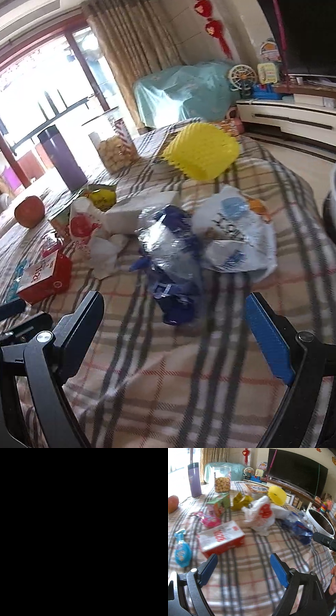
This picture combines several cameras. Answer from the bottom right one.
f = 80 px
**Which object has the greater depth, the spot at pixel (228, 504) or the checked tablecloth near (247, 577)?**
the spot at pixel (228, 504)

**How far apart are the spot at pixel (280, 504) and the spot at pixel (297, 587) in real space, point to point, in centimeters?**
30.3cm

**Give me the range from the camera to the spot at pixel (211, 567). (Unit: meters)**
0.082m

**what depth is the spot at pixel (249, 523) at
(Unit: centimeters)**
18.6cm

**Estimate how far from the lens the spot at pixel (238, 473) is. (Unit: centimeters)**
145.0cm

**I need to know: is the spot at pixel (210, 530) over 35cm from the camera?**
no

